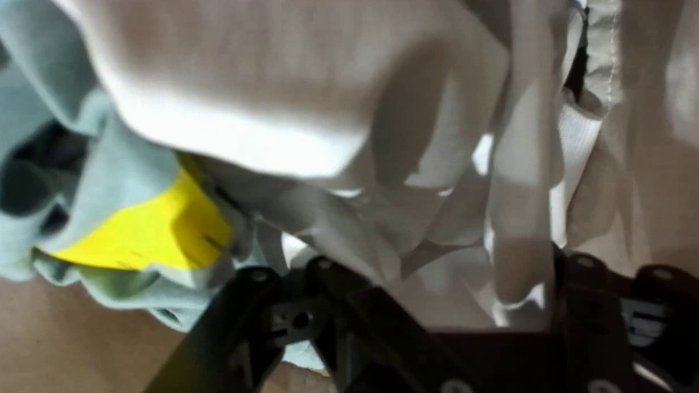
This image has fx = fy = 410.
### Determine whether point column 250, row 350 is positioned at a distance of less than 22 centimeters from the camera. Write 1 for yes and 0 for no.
1

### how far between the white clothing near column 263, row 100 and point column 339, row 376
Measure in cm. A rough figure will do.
7 centimeters

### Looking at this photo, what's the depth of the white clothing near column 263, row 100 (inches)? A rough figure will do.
3 inches

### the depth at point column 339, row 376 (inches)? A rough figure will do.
4 inches

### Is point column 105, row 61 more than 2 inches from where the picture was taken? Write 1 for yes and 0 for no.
1

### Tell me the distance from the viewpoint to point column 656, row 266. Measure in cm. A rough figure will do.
12 centimeters

